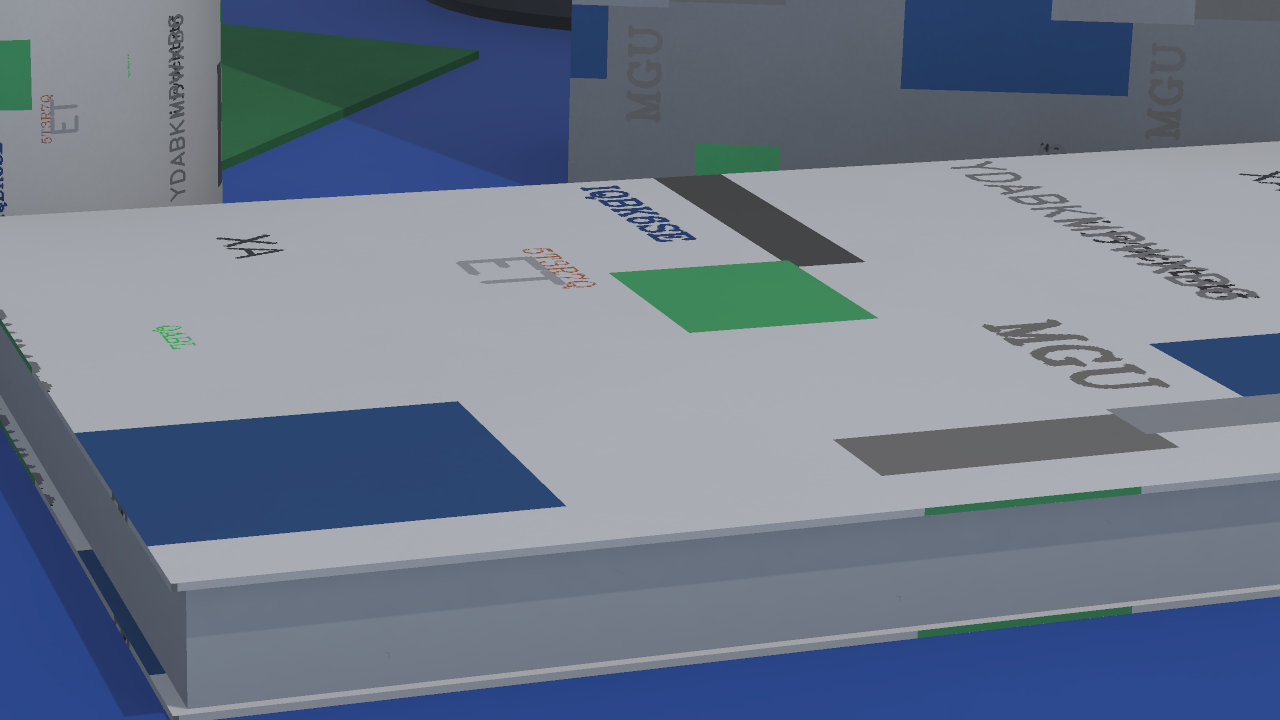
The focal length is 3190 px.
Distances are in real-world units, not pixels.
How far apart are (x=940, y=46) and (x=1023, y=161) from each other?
0.113ft

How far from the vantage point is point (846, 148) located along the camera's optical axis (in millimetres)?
596

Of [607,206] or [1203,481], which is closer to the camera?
[1203,481]

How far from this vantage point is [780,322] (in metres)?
0.46

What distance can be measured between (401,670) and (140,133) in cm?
17.6

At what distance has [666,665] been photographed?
0.38 meters

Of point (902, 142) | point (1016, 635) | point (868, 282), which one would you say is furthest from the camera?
point (902, 142)

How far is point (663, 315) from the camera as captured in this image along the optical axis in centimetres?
46.5

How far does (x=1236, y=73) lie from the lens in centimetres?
59.1

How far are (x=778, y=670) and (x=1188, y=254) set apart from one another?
6.12 inches

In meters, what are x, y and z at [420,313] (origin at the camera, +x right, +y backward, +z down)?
(-0.032, -0.462, -0.007)

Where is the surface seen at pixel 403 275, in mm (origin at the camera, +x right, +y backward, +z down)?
(-36, -482, -13)

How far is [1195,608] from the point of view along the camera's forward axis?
404 mm

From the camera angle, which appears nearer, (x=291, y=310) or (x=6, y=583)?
(x=6, y=583)

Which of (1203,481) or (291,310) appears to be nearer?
(1203,481)

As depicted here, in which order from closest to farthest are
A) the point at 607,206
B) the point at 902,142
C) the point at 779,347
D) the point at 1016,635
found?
the point at 1016,635, the point at 779,347, the point at 607,206, the point at 902,142

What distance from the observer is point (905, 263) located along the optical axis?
0.50m

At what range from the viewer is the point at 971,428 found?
418 millimetres

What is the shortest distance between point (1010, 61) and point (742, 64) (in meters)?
0.05

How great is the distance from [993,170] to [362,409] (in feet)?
0.58

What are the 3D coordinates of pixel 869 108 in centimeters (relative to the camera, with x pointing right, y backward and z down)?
(4.3, -59.4, -4.7)

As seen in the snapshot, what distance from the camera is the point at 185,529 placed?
1.220ft
